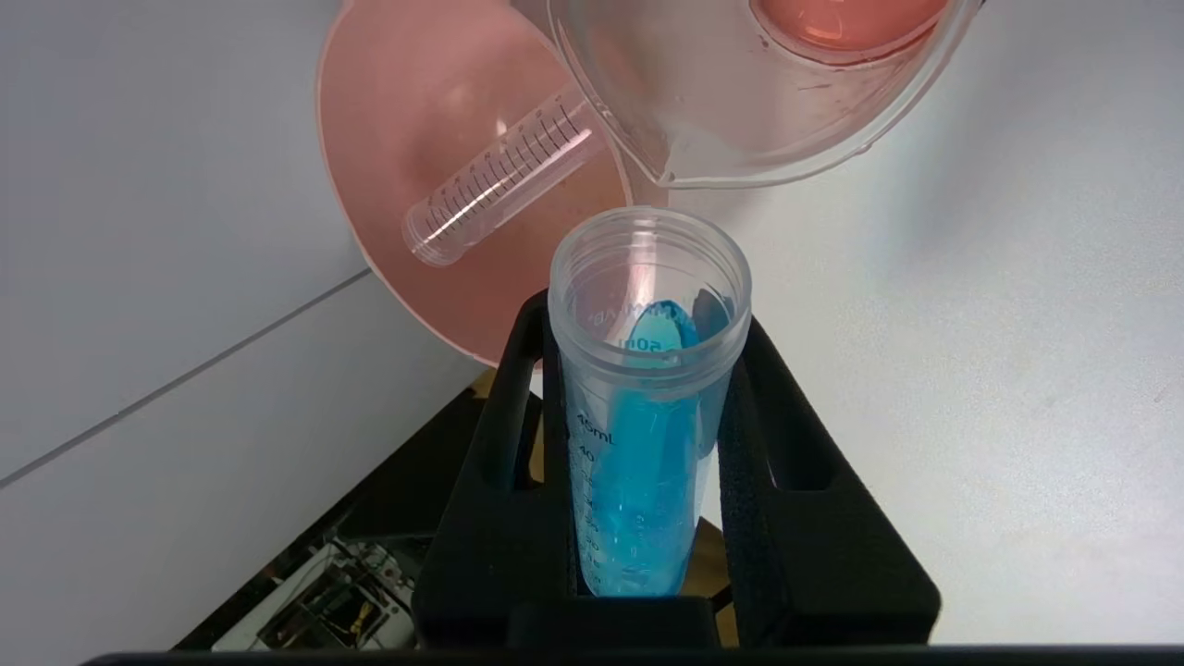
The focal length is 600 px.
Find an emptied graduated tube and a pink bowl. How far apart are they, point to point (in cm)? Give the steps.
Emptied graduated tube: pixel (552, 141), depth ≈ 22.5 cm
Pink bowl: pixel (441, 67), depth ≈ 24.6 cm
Difference across the image ≈ 6.0 cm
Depth difference = 24.6 − 22.5 = 2.1 cm
Total distance = √(difference across the image² + depth difference²) = √(6.0² + 2.1²) = 6.4 cm
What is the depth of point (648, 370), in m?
0.09
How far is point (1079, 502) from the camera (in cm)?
23.1
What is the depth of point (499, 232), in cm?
29.2
